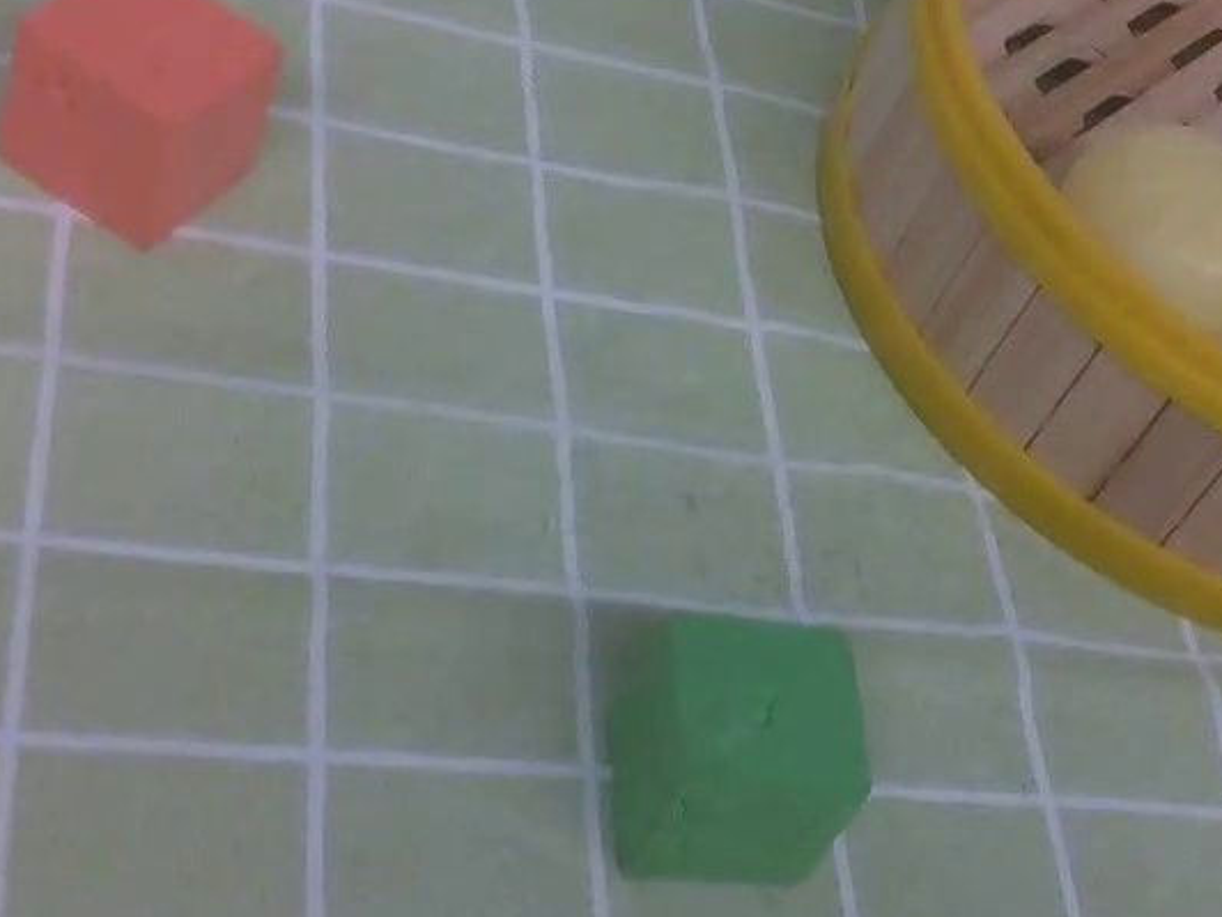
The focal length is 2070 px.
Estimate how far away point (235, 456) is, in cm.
38.6
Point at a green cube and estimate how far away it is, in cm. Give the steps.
Position in the image: (733, 702)
Edge pixels: (606, 743), (868, 758)
Apparent size = sqrt((868 - 606)^2 + (758 - 743)^2) = 262 px
Physical size ≈ 4.9 cm
Depth = focal length * physical size / apparent size = 2070 * 4.9 / 262 = 38.7 cm
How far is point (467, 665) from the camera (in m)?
0.380
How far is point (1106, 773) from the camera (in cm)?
43.1
